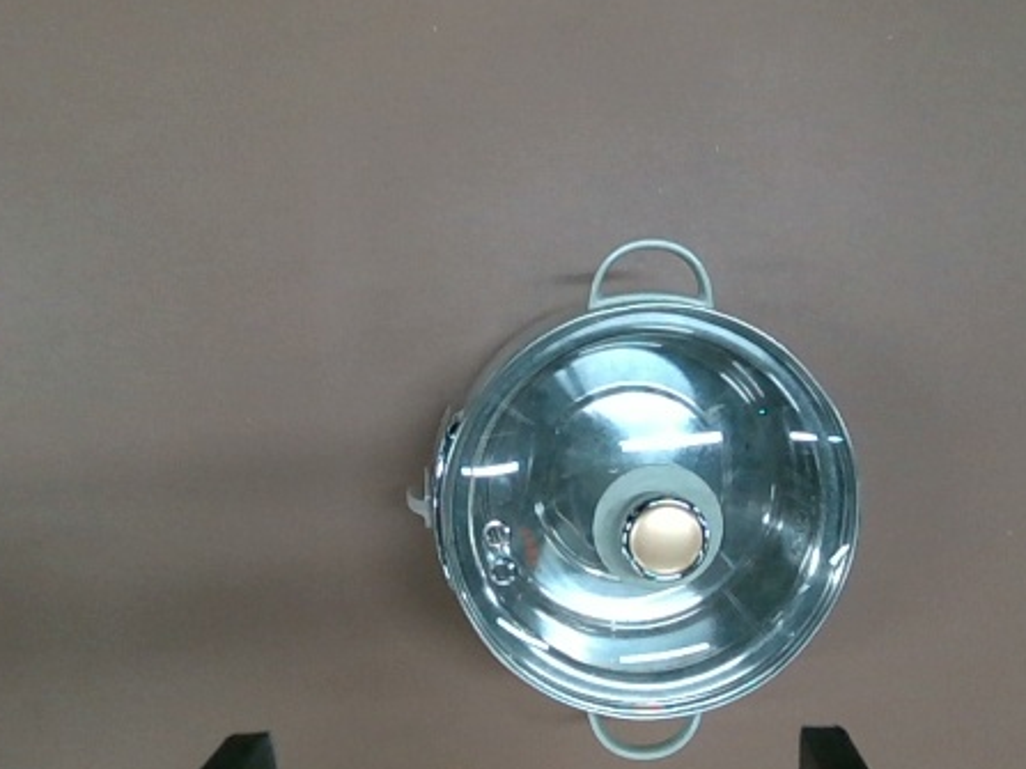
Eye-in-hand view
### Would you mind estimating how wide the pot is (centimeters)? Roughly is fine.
24 cm

